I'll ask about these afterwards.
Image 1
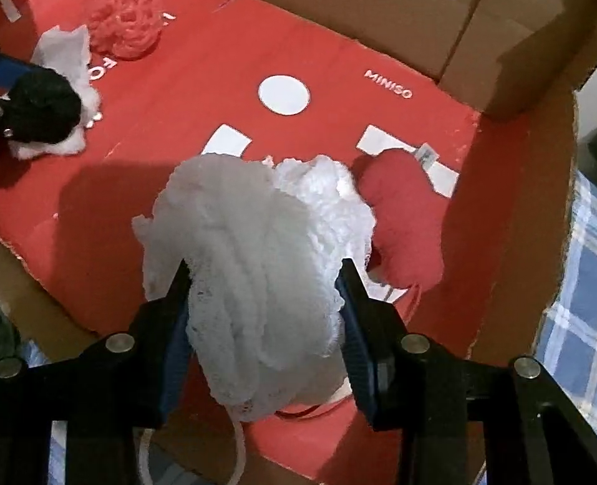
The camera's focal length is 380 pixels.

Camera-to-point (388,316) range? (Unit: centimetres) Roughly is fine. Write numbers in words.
ten centimetres
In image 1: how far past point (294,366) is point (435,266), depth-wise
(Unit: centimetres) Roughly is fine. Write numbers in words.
seven centimetres
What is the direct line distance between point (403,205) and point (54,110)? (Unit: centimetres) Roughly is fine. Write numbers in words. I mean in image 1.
eighteen centimetres
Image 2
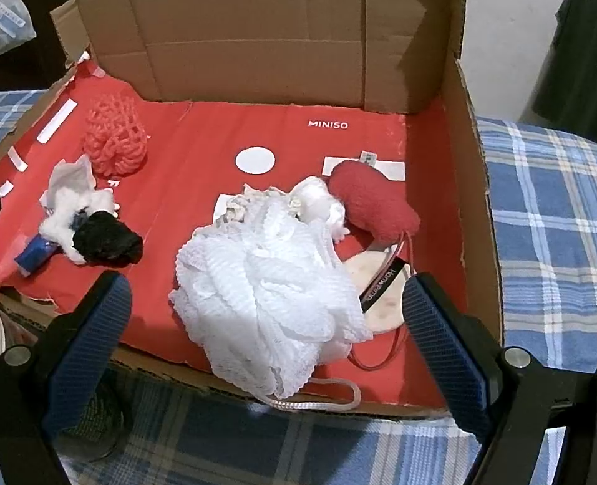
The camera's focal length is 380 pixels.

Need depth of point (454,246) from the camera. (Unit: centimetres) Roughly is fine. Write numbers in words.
twenty-two centimetres
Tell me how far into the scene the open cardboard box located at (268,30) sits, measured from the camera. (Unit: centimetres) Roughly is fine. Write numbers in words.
twenty-eight centimetres
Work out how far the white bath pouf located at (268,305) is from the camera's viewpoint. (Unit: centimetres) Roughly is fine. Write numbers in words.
sixteen centimetres
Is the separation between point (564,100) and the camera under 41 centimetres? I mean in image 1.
yes
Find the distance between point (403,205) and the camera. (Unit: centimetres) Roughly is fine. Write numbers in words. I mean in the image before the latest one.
eighteen centimetres
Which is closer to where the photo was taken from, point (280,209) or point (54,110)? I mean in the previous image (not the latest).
point (280,209)
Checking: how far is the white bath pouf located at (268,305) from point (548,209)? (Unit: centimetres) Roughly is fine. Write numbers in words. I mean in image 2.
twenty-three centimetres
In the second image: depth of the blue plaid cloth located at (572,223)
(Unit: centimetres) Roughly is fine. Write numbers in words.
twenty-five centimetres
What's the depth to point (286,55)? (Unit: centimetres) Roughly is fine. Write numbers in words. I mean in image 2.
thirty centimetres
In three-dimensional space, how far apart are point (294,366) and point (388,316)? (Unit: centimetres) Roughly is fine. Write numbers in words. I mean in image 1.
three centimetres
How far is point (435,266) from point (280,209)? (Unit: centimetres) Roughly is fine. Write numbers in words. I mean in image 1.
nine centimetres
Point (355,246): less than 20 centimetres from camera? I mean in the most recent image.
no
